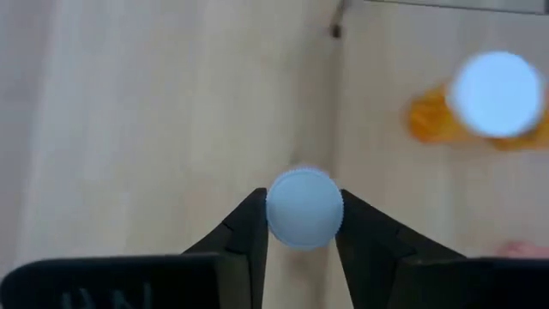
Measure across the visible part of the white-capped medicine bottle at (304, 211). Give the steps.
Physical size ~ 2.7 cm
Edges: (304, 166), (304, 250)
Size in pixels = 250 - 166 = 84 px
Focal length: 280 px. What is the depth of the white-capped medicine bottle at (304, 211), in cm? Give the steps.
Distance from the camera = focal length * physical size / size in pixels = 280 * 2.7 / 84 = 9.0 cm
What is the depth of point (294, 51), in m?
0.260
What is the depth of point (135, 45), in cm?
25.9
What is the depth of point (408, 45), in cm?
21.4
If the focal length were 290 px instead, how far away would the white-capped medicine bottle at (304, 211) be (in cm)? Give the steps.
Distance from the camera = focal length * physical size / size in pixels = 290 * 2.7 / 84 = 9.3 cm
